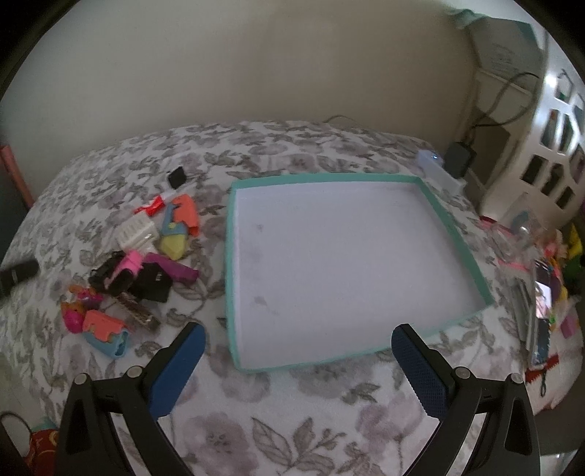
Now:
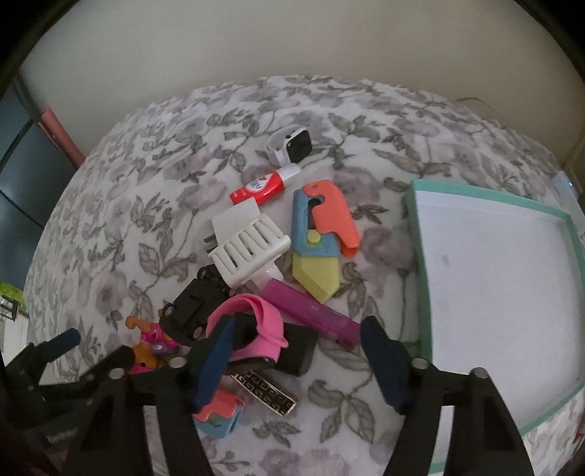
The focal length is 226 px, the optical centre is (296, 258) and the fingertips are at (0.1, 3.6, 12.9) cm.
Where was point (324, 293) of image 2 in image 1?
[175, 254]
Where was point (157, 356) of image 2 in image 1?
[84, 305]
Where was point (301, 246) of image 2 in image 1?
[165, 231]
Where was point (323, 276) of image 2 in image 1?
[175, 245]
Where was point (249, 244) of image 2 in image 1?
[133, 228]
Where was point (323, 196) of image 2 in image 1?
[181, 203]
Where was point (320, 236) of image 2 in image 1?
[175, 224]
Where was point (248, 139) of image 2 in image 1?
[151, 177]
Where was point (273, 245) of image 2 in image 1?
[144, 227]
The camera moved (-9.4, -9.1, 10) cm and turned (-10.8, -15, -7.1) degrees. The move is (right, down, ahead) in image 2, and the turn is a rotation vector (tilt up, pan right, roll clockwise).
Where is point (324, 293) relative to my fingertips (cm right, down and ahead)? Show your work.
Same point in image 1: (175, 254)
Lens distortion: noticeable, but triangulation still works here
Corrected for the turn = (175, 254) rotated by (10.8, 15, 7.1) degrees = (245, 203)
Shift in y = 203 - 293 = -90 px
Pixels from centre = 203 - 258 = -55 px
Depth = (focal length × move down - pixels from centre × move ahead) / shift = (226 × (-9.1) - (-55) × 10) / (-90) = (-2056.6 - (-550)) / (-90) = -1506.6 / (-90) = 16.7 cm
Right of the camera = (x - centre x) × depth / focal length = (324 - 296) × 16.7 / 226 = 2.1 cm
Down from the camera = (y - centre y) × depth / focal length = (293 - 258) × 16.7 / 226 = 2.6 cm
From the fingertips = (right, down, depth) - fingertips = (2.1, 2.6, 16.7) - (0.1, 3.6, 12.9) = (2.0, -1.0, 3.8) cm
Between the fingers? no
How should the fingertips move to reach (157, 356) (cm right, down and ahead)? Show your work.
Same point in image 1: (84, 305)
Lens distortion: noticeable, but triangulation still works here
Corrected for the turn = (84, 305) rotated by (10.8, 15, 7.1) degrees = (175, 239)
Shift in y = 239 - 356 = -117 px
Pixels from centre = 239 - 258 = -19 px
Depth = (focal length × move down - pixels from centre × move ahead) / shift = (226 × (-9.1) - (-19) × 10) / (-117) = (-2056.6 - (-190)) / (-117) = -1866.6 / (-117) = 16.0 cm
Right of the camera ≈ -12.5 cm
Down from the camera ≈ 8.8 cm
From the fingertips = (right, down, depth) - fingertips = (-12.5, 8.8, 16.0) - (0.1, 3.6, 12.9) = (-12.6, 5.2, 3.1) cm
Between the fingers? no
